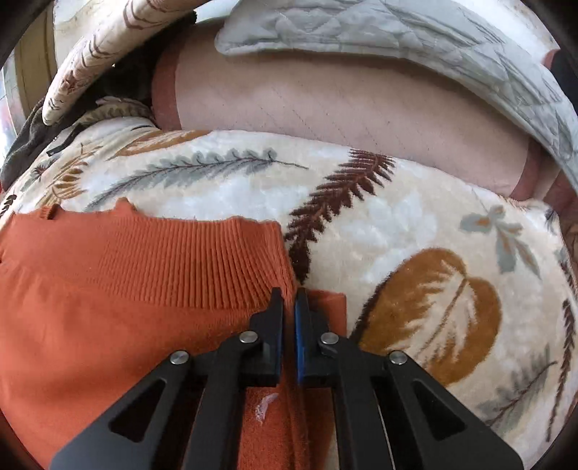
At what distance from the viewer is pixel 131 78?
0.28 meters

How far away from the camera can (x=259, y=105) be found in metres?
0.28

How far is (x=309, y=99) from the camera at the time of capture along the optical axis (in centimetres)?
25.8

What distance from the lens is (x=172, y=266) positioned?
0.410ft

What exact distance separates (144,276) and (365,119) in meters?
0.31

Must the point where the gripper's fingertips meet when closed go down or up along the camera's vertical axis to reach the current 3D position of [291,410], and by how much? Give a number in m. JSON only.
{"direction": "down", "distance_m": 0.045}

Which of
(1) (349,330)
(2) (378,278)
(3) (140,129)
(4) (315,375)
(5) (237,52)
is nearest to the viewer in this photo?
(4) (315,375)

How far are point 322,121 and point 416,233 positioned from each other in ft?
0.66

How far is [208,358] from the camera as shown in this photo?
7.0cm

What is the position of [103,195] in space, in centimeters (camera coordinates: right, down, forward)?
(-21.0, -5.0, 18.8)

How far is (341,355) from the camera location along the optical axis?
68mm

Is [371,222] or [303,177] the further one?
[303,177]

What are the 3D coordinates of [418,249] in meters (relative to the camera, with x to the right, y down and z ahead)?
(0.109, 0.009, 0.160)

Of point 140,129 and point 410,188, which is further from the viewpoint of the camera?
point 140,129

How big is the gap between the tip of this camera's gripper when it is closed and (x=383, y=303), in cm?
6.3

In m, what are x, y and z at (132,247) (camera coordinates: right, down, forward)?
(-0.110, 0.006, 0.131)

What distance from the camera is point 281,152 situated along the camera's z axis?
0.781ft

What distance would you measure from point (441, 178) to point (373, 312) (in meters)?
0.23

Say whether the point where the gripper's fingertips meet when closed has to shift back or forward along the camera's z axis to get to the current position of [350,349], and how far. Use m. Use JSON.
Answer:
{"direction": "back", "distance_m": 0.058}

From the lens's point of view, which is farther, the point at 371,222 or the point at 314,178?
the point at 314,178

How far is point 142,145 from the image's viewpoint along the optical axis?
0.26 metres

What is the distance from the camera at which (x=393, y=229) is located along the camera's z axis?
17.2cm

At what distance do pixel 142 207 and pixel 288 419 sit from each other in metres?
0.20

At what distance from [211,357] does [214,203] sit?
135mm

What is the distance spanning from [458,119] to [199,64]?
39.4 centimetres

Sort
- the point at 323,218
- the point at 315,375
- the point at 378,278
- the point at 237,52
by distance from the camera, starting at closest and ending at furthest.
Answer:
1. the point at 315,375
2. the point at 378,278
3. the point at 323,218
4. the point at 237,52

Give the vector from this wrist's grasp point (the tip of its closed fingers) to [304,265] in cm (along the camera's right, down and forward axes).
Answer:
(1.1, -1.9, 1.8)
